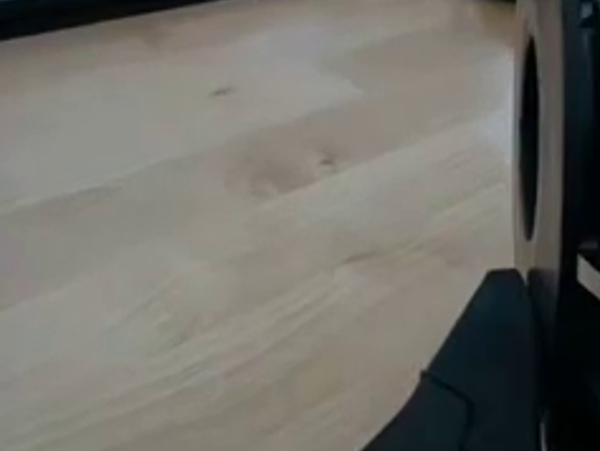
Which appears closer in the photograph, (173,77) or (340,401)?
(340,401)

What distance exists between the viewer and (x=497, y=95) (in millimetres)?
403

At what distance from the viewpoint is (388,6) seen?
1.591 ft

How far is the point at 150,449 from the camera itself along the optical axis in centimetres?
22.6

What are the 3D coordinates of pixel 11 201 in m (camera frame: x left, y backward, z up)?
(0.097, -0.308, 0.009)

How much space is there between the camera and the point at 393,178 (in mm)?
336

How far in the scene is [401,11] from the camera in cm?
48.4

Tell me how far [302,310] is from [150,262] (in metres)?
0.05

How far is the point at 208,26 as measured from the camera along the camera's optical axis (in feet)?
1.45

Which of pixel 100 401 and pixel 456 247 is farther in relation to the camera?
pixel 456 247

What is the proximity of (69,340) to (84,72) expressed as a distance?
17.0 centimetres

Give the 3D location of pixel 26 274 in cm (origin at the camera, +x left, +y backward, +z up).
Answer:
(8.2, -27.8, -1.5)

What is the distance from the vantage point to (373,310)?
27.2 cm

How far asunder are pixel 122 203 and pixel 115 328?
0.06m

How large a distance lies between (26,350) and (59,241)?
4.9 cm

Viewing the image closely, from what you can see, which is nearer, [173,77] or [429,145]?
[429,145]

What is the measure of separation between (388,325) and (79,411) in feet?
0.30

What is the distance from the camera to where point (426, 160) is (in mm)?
349

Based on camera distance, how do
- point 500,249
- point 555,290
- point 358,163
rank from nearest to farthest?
point 555,290 < point 500,249 < point 358,163

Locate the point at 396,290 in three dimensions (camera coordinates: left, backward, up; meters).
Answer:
(-0.033, -0.281, -0.022)

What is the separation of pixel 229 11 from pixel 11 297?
0.786ft

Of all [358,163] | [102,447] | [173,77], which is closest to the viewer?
[102,447]

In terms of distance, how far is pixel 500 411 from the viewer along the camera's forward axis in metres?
0.07
